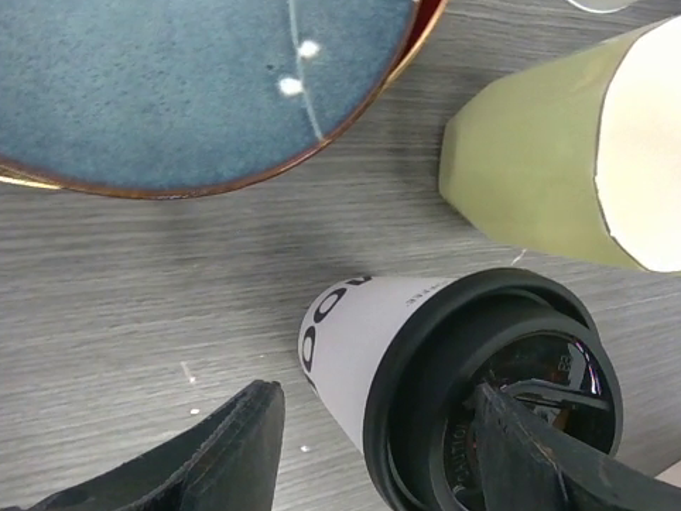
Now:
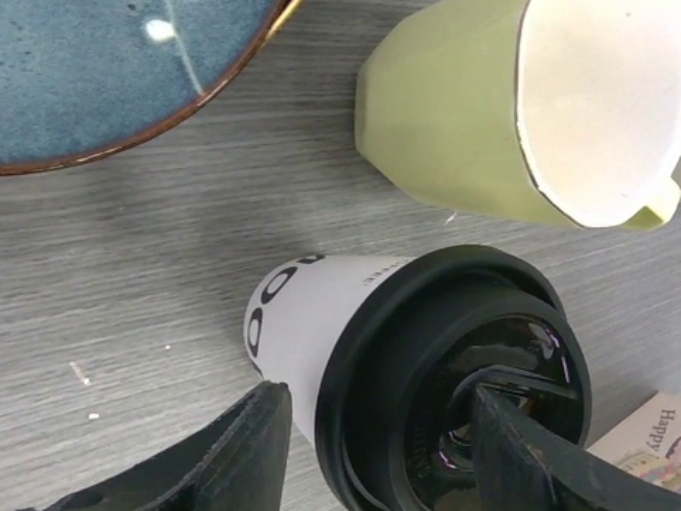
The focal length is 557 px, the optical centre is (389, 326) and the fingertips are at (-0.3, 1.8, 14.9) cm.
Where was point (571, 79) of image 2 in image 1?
[644, 141]
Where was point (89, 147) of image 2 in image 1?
[229, 179]
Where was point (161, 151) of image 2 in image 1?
[276, 185]
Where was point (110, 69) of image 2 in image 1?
[249, 117]
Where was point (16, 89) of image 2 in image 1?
[176, 130]
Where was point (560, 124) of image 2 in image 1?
[632, 180]
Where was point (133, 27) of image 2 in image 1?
[269, 83]
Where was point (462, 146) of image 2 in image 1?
[543, 194]
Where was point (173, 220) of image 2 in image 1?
[278, 245]
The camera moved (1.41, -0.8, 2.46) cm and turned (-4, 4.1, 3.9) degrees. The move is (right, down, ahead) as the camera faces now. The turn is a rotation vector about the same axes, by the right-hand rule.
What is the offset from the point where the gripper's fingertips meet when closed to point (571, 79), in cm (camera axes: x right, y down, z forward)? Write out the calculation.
Same point in image 1: (644, 141)
Lens distortion: small
Without the rotation = (644, 141) rotated by (4, -4.1, -3.9) degrees = (589, 87)
Disparity in x = 589 - 571 = 18 px
Pixels from centre = 589 - 389 = 200 px
Depth = (focal length * move right - pixels from centre * move ahead) / disparity = (557 * 1.41 - 200 * 2.46) / 18 = (785.37 - 492) / 18 = 293.37 / 18 = 16.3 cm
Right of the camera = (x - centre x) * depth / focal length = (571 - 389) * 16.3 / 557 = 5.3 cm
Down from the camera = (y - centre y) * depth / focal length = (79 - 326) * 16.3 / 557 = -7.2 cm
From the fingertips = (right, down, depth) - fingertips = (5.3, -7.2, 16.3) - (-0.3, 1.8, 14.9) = (5.6, -9.0, 1.4) cm
Is that point where the fingertips would close? no
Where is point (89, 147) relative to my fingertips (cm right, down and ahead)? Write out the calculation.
Same point in image 1: (229, 179)
Lens distortion: small
Without the rotation = (229, 179) rotated by (4, -4.1, -3.9) degrees = (169, 146)
Disparity in x = 169 - 89 = 80 px
Pixels from centre = 169 - 389 = -220 px
Depth = (focal length * move right - pixels from centre * move ahead) / disparity = (557 * 1.41 - (-220) * 2.46) / 80 = (785.37 - (-541.2)) / 80 = 1326.57 / 80 = 16.6 cm
Right of the camera ~ -9.1 cm
Down from the camera ~ -5.4 cm
From the fingertips = (right, down, depth) - fingertips = (-9.1, -5.4, 16.6) - (-0.3, 1.8, 14.9) = (-8.8, -7.2, 1.7) cm
Is that point where the fingertips would close? no
